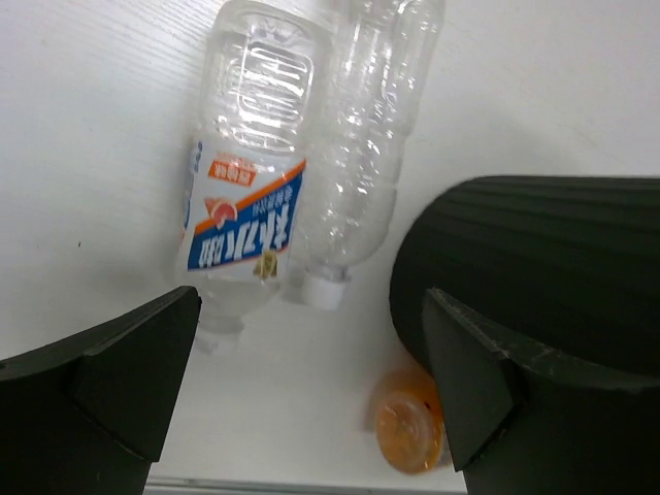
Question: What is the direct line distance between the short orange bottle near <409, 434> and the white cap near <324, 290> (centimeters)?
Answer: Somewhere around 14.4 centimeters.

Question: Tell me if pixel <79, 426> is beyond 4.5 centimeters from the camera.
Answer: Yes

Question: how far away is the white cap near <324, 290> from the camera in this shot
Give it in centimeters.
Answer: It's roughly 26.6 centimeters from the lens.

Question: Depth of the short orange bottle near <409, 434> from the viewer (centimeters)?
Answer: Approximately 31.4 centimeters.

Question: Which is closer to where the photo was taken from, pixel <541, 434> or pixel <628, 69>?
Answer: I'd say pixel <541, 434>.

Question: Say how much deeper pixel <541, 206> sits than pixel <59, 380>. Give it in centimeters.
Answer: About 15.3 centimeters.

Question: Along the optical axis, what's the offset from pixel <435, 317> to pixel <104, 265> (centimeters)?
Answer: By about 12.4 centimeters.

